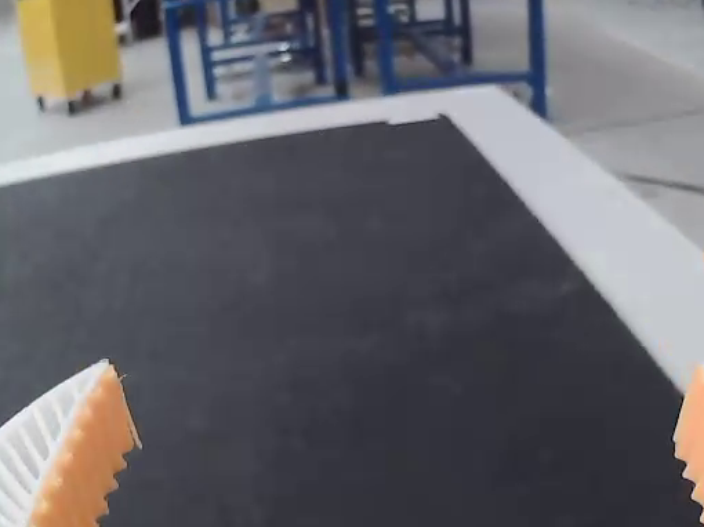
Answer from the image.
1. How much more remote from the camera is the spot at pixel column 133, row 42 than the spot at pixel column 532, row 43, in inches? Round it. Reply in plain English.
by 137 inches
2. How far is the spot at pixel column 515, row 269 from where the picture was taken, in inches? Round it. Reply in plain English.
It's 23 inches away.
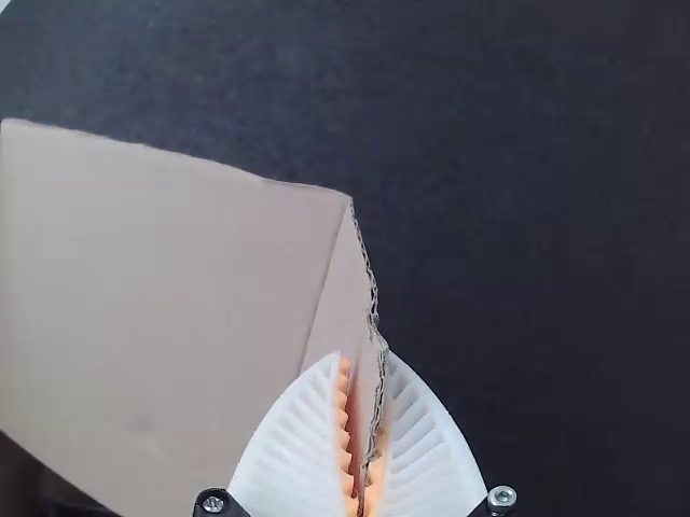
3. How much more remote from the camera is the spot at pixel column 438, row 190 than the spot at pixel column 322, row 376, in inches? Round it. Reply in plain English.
by 7 inches
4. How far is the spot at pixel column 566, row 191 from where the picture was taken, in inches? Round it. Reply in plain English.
It's 12 inches away.
